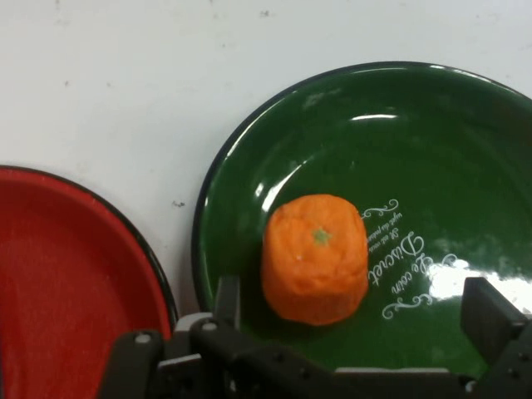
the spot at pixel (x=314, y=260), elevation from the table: 0.048 m.
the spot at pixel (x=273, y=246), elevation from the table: 0.048 m.
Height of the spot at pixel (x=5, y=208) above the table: 0.017 m.
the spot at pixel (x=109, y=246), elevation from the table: 0.022 m.
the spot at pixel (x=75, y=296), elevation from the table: 0.000 m.
